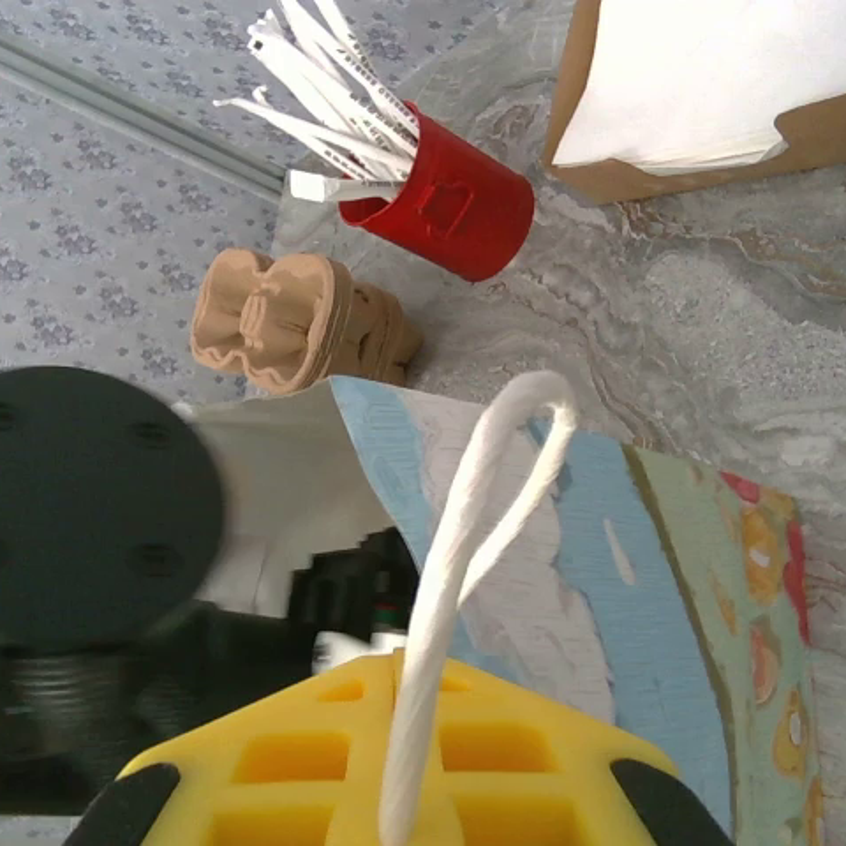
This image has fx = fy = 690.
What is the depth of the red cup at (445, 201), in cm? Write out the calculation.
Actual span ≈ 8.2 cm
Edge pixels: (413, 250), (479, 152)
Span in pixels = sqrt((479 - 413)^2 + (250 - 152)^2) = 118 px
Distance = focal length * actual span / span in pixels = 690 * 8.2 / 118 = 47.9 cm
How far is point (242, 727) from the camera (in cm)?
7.1
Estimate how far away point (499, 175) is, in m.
0.501
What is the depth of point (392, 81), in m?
0.756
